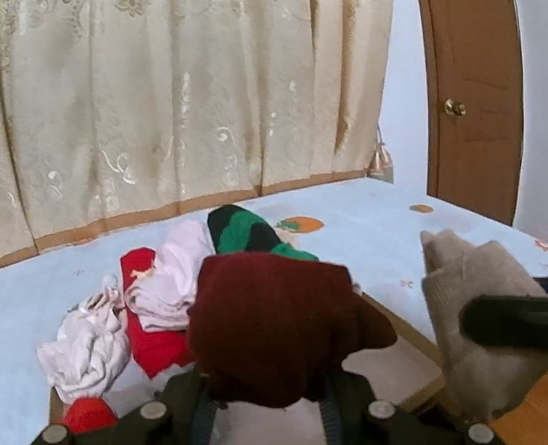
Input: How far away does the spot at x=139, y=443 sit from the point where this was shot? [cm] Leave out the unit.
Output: 6.0
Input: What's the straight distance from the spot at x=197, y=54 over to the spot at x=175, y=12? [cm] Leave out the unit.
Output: 10.4
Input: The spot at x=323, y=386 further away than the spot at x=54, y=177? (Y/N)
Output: N
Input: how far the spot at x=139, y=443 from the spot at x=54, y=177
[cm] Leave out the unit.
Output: 64.1
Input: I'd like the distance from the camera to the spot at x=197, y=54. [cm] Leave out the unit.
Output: 59.8
